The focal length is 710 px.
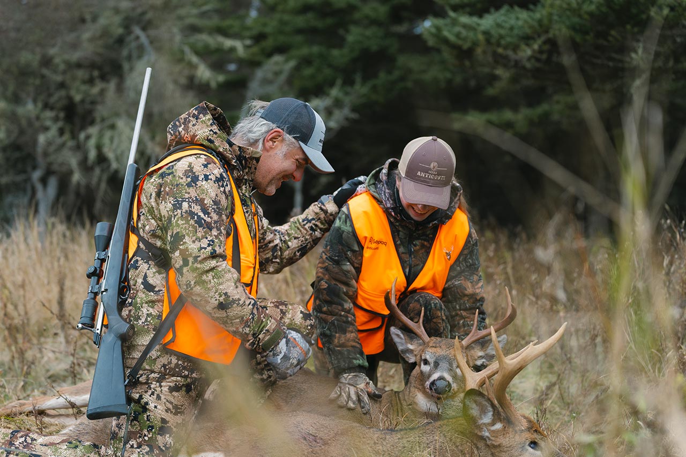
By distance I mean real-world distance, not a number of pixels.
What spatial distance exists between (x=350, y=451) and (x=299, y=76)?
1379cm

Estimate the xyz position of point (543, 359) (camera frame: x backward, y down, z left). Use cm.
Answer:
(-588, 109, -166)

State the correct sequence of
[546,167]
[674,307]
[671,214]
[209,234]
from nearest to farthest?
1. [546,167]
2. [209,234]
3. [674,307]
4. [671,214]

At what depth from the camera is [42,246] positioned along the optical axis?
809 cm

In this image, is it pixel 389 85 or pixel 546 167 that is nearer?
pixel 546 167

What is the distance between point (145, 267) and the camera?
3.45m

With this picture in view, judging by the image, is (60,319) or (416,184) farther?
(60,319)

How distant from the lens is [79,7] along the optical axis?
51.6 feet

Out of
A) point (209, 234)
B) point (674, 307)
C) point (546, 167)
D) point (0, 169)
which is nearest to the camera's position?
point (546, 167)

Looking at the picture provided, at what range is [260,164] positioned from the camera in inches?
149

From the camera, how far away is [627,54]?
23.2 feet

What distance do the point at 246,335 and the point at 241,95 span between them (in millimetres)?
14932

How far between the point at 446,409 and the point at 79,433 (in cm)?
192

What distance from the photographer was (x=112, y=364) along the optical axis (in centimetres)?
325

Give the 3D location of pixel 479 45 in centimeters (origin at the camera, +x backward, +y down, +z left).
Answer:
(-829, -215, -160)

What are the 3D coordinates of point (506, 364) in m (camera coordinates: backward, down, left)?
(-3.31, 0.63, -0.77)

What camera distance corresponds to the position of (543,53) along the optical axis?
8.14 metres

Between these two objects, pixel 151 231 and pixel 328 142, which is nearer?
pixel 151 231

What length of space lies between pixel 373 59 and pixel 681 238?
1207 centimetres

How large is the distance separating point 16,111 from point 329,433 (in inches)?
545

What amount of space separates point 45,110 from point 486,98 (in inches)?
377

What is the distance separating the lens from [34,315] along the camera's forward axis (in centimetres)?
670

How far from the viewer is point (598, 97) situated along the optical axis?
30.0ft
